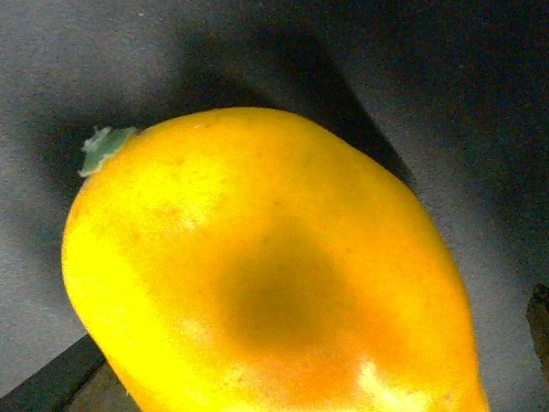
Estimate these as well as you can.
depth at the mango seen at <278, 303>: 6.7 centimeters
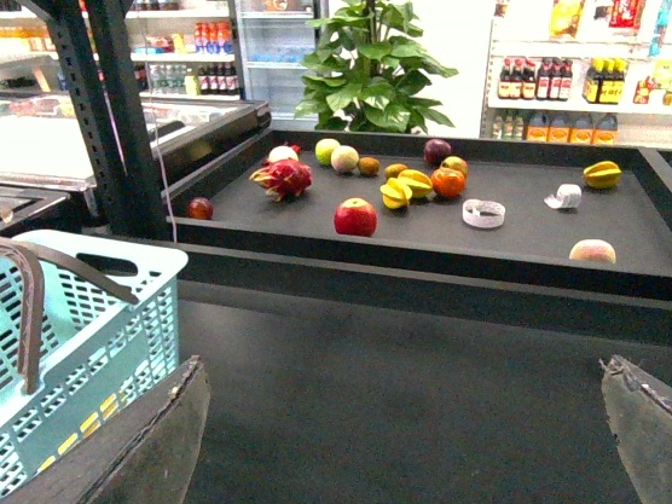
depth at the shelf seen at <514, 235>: 107.1 centimeters
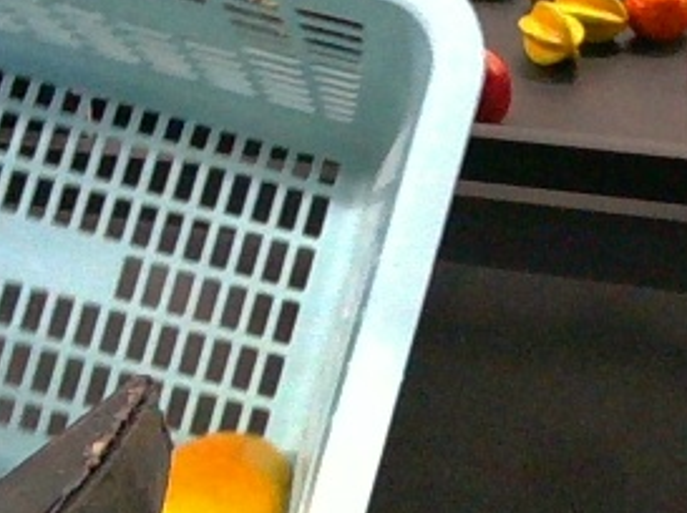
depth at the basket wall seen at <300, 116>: 44.6 centimeters
